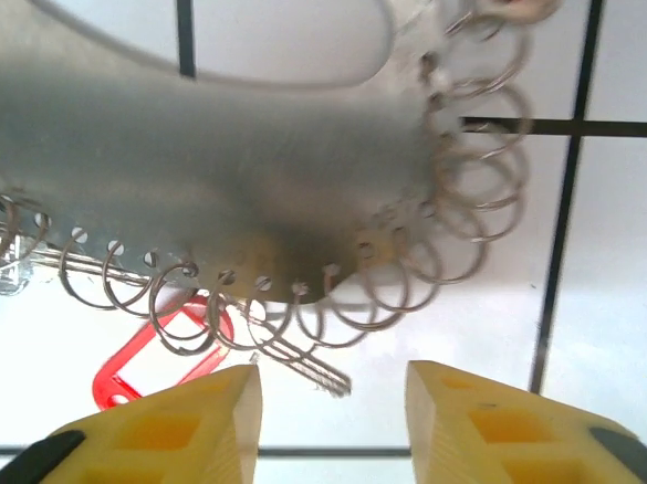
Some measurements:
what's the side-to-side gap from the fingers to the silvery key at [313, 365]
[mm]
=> left 5
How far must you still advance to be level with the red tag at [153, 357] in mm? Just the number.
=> 27
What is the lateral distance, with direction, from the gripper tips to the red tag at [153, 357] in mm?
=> left 51
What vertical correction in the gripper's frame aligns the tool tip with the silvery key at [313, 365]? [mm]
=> down 22
